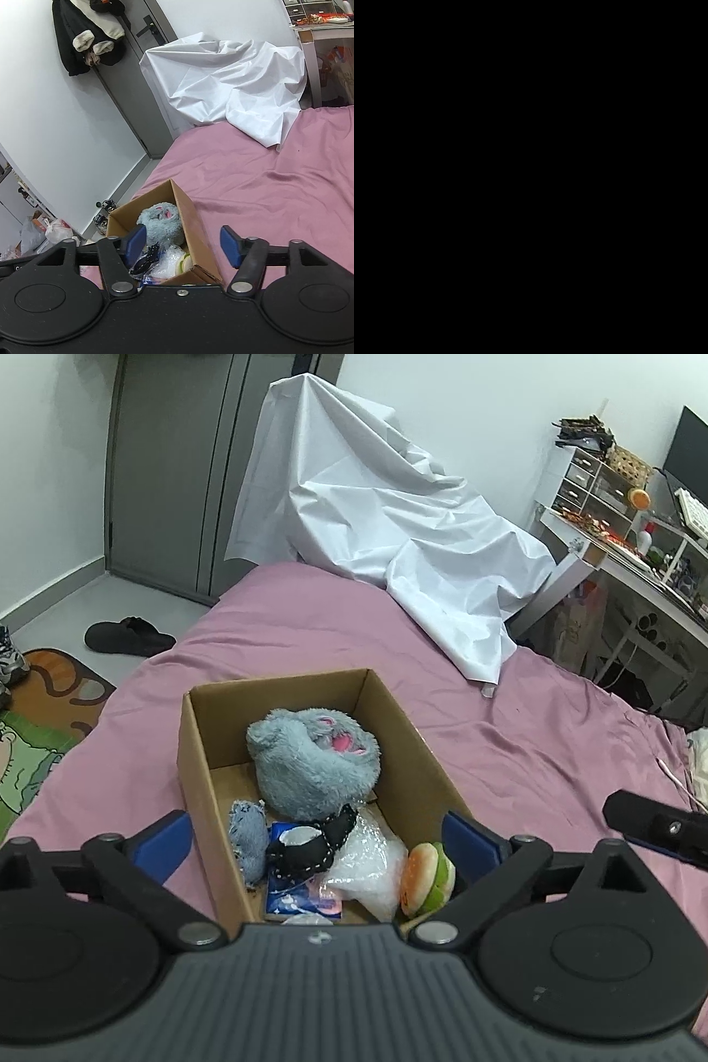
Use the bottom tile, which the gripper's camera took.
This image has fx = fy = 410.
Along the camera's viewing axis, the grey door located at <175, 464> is 103.5 cm out.
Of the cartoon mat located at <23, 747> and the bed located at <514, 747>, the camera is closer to the bed.
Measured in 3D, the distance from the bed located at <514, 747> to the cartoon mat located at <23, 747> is 98.3 cm.
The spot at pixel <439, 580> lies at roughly 71.6 cm from the camera.
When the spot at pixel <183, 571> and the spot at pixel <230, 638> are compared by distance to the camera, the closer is the spot at pixel <230, 638>.
